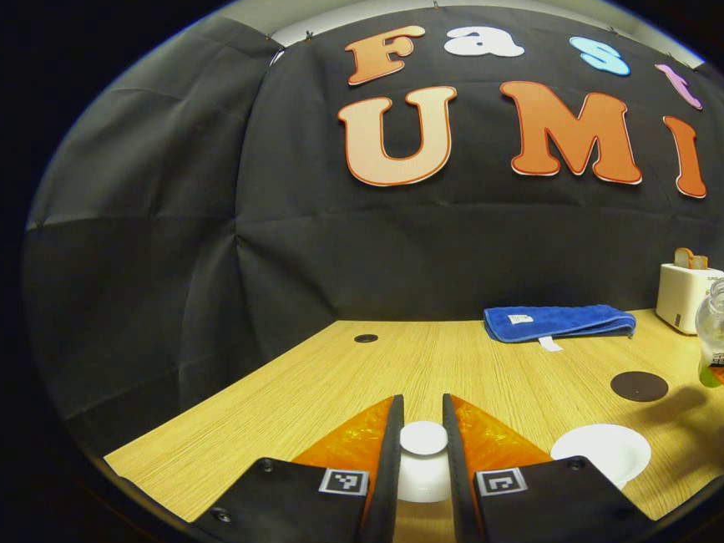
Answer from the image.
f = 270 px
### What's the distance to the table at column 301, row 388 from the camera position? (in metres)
approx. 0.397 m

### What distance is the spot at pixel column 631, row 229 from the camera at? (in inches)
approx. 16.2 in

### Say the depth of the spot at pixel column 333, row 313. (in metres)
approx. 0.793 m

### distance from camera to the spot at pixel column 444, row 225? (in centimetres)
approx. 61.7 cm

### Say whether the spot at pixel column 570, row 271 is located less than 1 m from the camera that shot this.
yes

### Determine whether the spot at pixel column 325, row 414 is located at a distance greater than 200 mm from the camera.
yes

